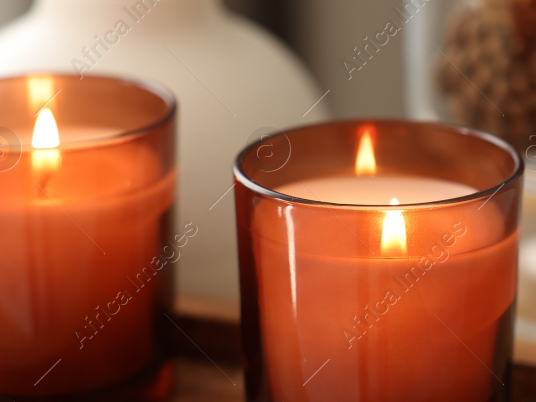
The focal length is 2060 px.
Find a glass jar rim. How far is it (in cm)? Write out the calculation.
Position in the image: (374, 206)
Endpoints: (234, 172), (522, 162)
Size in the image = sqrt((522 - 234)**2 + (172 - 162)**2) = 288 px
Real size ~ 7.8 cm
Distance from the camera = focal length * real size / size in the image = 2060 * 7.8 / 288 = 55.8 cm
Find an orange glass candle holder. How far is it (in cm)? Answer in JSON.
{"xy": [379, 294], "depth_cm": 53.7}
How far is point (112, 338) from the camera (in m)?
0.593
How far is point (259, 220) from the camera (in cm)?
55.0
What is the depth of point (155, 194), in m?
0.602
